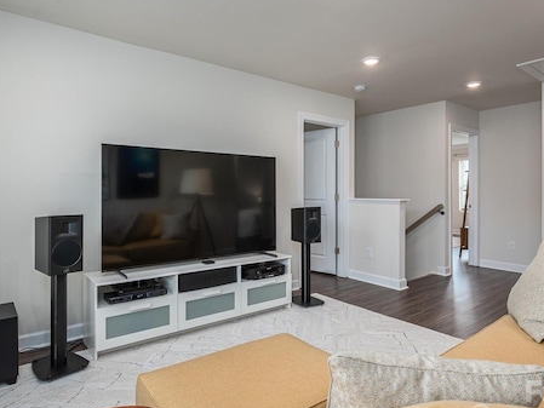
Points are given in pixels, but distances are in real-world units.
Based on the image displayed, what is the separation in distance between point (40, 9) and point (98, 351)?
2.47 metres

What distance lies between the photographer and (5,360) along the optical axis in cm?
219

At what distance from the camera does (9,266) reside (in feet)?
8.69

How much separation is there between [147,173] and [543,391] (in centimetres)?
270

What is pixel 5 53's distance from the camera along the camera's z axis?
2.60 meters

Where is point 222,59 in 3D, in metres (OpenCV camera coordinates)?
(-0.48, -1.40, 3.55)

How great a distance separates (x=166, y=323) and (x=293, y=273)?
191 cm

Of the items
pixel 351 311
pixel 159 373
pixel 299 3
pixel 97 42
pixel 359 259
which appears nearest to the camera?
pixel 159 373

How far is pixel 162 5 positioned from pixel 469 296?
168 inches

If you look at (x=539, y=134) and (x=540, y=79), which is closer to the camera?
(x=540, y=79)

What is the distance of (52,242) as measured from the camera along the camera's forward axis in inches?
90.8

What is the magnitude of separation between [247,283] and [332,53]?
2272 millimetres

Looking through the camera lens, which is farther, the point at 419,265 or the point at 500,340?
the point at 419,265

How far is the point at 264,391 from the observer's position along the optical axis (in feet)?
4.63

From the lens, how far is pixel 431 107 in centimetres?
534

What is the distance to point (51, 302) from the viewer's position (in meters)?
2.42

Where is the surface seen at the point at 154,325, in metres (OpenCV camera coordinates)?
(-0.91, 0.93, 2.86)

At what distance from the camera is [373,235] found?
15.9 feet

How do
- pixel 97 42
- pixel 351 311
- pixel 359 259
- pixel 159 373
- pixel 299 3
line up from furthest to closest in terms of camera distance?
pixel 359 259, pixel 351 311, pixel 97 42, pixel 299 3, pixel 159 373

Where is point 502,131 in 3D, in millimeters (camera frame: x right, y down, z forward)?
(3486, -1108, 5691)

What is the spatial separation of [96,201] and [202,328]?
1.39 metres

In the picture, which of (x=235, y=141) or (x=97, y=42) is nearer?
(x=97, y=42)

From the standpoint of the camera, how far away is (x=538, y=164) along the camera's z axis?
5.34m
